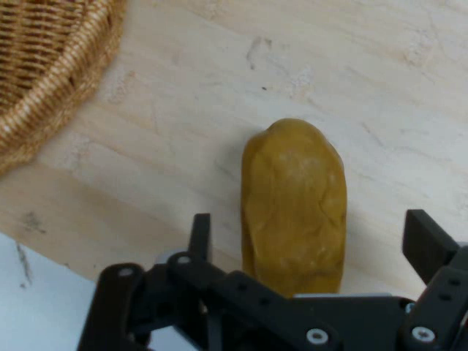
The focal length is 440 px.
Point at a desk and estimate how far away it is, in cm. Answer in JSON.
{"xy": [36, 307], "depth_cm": 24.9}
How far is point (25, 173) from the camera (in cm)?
24.8
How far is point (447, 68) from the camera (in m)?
0.25
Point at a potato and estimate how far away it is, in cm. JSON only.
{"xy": [295, 204], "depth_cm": 18.7}
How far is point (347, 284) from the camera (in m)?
0.23
